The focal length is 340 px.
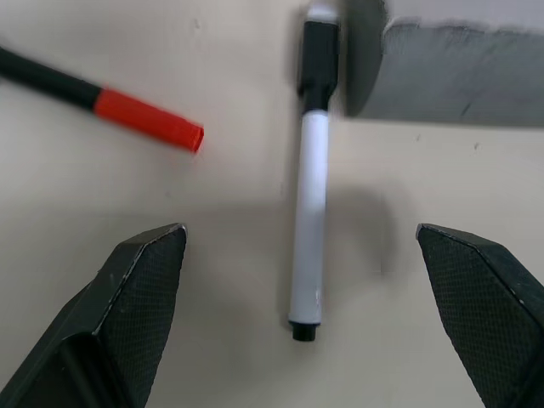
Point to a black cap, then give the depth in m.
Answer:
(320, 64), 0.121 m

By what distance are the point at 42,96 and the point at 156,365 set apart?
10.8cm

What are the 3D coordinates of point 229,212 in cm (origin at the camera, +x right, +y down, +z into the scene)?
(-1.5, 0.3, 12.0)

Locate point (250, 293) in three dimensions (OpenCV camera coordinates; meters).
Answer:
(-0.007, 0.030, 0.115)

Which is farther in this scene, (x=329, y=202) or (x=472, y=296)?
(x=329, y=202)

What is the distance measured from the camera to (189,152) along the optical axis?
0.123 m

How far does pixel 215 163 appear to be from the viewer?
0.404 feet

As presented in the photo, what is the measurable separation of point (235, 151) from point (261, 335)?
0.217 ft

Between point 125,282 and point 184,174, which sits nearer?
point 125,282

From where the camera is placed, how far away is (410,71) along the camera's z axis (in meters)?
0.104

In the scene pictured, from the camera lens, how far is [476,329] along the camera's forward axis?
7.3cm

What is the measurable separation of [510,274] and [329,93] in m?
0.082

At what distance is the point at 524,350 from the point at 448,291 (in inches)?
1.06

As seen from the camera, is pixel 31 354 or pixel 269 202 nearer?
pixel 31 354

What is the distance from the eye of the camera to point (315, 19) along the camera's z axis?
12.5 cm

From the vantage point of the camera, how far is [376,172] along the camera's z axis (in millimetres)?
128

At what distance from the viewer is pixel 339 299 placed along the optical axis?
0.117m

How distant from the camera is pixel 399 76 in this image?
10.7 cm
